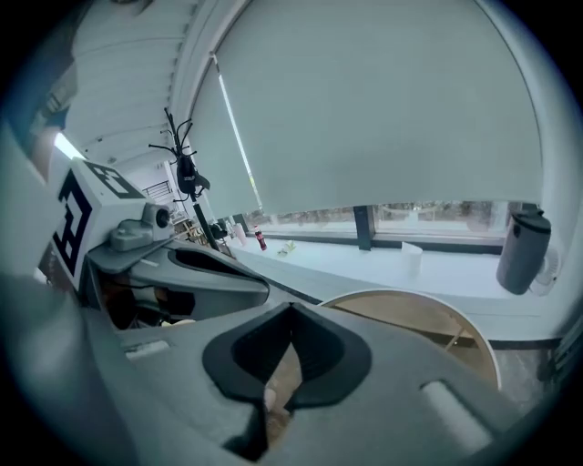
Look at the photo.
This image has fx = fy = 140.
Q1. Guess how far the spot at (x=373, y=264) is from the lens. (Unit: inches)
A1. 27.2 in from the camera.

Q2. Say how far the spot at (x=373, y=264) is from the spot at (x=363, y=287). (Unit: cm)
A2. 14.7 cm

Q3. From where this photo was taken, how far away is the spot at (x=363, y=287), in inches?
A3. The depth is 24.8 in.

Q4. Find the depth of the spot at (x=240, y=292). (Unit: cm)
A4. The camera is 10.0 cm from the spot at (x=240, y=292).

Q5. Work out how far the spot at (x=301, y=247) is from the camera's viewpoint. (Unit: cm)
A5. It's 116.5 cm away.

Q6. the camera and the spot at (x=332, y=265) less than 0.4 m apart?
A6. no

